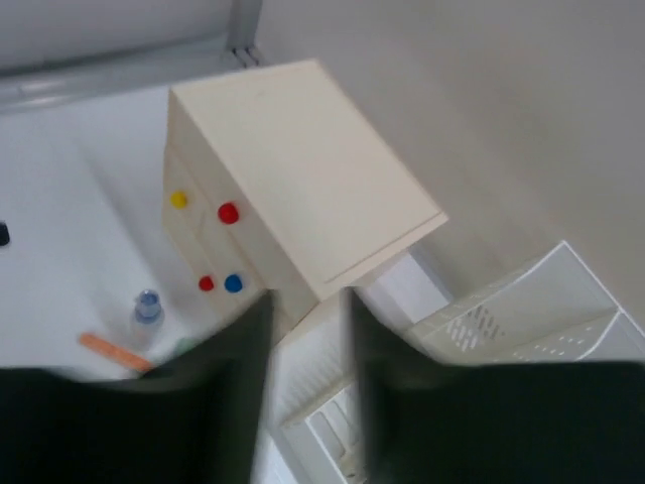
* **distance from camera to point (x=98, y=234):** 49.6 cm
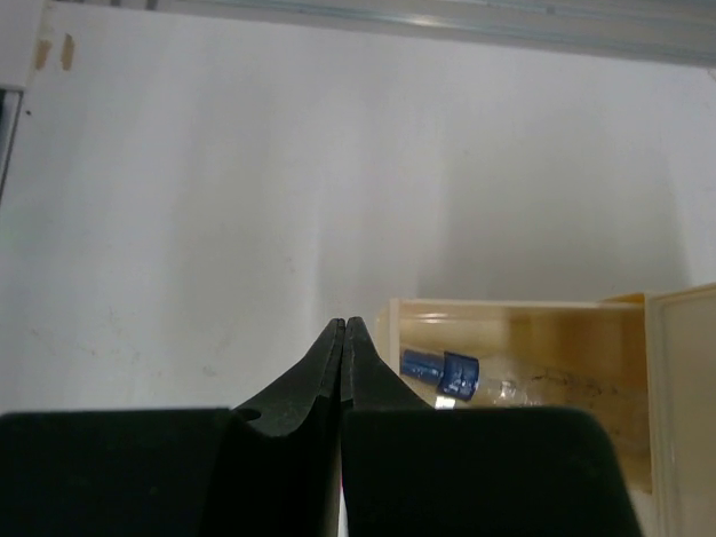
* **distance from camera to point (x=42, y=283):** 31.8 cm
